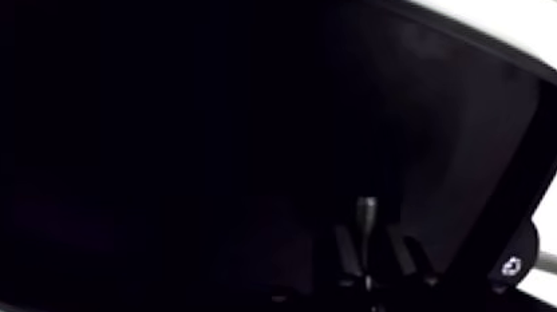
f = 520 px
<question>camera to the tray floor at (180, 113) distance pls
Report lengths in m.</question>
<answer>0.159 metres</answer>
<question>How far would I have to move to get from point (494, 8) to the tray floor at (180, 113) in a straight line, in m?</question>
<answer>0.106 metres</answer>
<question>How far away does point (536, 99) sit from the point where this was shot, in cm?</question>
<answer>15.6 centimetres</answer>
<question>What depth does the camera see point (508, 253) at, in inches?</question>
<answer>6.8 inches</answer>
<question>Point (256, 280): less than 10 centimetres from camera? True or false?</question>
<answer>False</answer>
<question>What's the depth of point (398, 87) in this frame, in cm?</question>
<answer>15.6 centimetres</answer>
